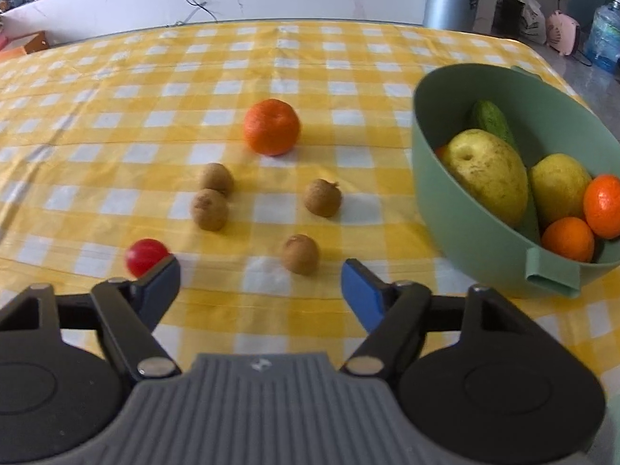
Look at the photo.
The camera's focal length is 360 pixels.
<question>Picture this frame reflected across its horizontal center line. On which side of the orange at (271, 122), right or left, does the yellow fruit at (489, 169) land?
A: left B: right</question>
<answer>B</answer>
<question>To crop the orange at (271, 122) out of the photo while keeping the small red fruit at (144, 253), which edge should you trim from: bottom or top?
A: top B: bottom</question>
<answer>A</answer>
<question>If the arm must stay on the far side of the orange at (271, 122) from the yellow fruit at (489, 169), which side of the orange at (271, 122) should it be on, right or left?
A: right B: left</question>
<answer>B</answer>
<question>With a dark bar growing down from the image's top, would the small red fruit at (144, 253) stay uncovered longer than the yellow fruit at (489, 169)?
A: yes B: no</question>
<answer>A</answer>
